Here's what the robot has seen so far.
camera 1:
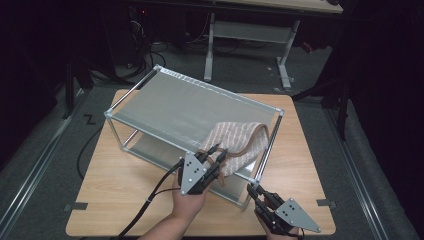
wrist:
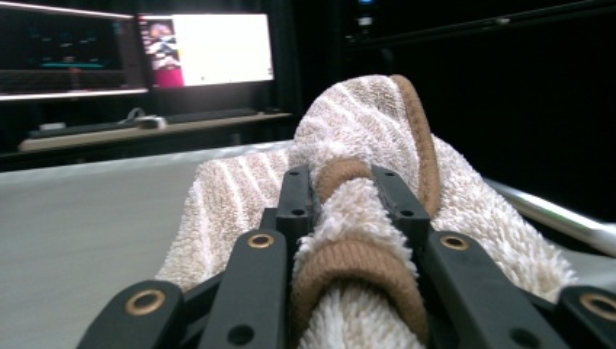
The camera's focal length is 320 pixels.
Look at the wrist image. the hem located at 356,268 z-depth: 0.2 feet.
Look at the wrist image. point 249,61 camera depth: 5.4 feet.
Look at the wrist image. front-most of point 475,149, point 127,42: Point 475,149.
